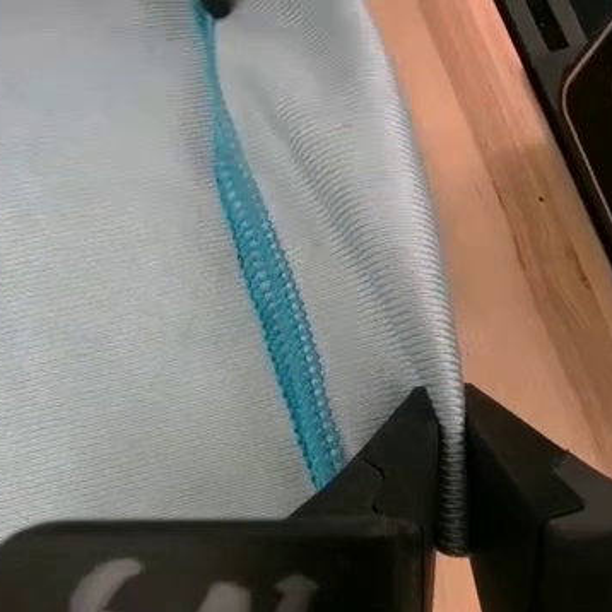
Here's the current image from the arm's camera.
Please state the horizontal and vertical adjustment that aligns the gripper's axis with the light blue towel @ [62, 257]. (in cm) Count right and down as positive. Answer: -8.4, -2.5
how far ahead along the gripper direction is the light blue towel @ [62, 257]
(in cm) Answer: 2.5
